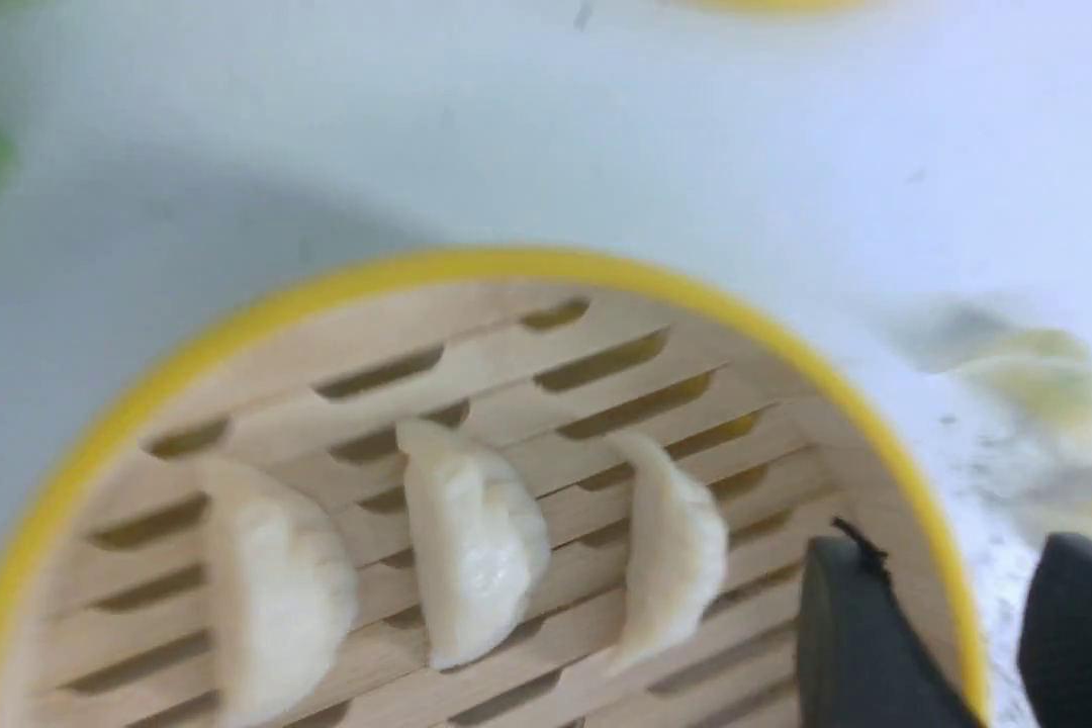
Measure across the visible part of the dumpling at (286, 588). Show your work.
Real size ≈ 3.1 cm
Edge pixels: (211, 593), (356, 584)
Size in pixels = sqrt((356 - 211)^2 + (593 - 584)^2) = 145 px
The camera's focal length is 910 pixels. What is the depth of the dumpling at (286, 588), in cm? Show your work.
Depth = focal length * real size / size in pixels = 910 * 3.1 / 145 = 19.5 cm
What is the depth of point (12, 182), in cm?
22.8
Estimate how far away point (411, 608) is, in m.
0.227
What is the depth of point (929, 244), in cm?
30.4
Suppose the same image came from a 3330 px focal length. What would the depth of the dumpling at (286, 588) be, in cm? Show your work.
Depth = focal length * real size / size in pixels = 3330 * 3.1 / 145 = 71.2 cm
